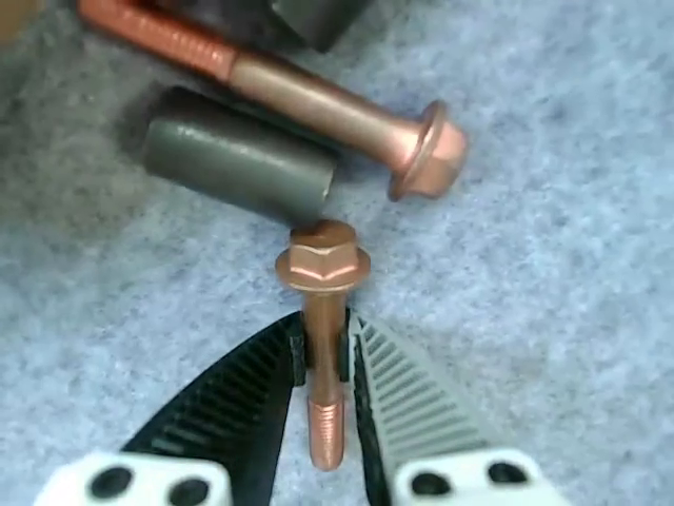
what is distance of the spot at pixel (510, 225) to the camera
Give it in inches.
3.9 in or so.
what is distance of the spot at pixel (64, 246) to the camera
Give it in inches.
4.0 in or so.
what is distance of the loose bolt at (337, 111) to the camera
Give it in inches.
3.2 in or so.
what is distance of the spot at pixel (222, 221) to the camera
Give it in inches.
3.9 in or so.
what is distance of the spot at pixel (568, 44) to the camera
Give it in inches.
3.3 in or so.
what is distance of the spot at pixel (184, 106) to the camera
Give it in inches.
3.2 in or so.
